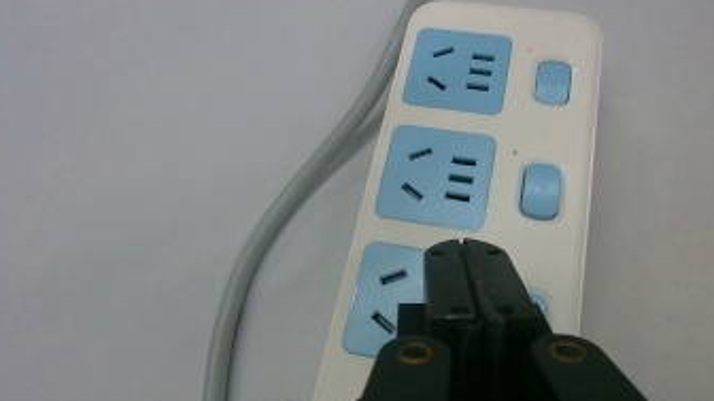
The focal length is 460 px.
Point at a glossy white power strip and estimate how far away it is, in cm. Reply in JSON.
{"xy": [542, 132], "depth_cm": 15.2}
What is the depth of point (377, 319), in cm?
13.4
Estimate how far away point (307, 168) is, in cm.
18.6
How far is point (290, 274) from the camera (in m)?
0.172
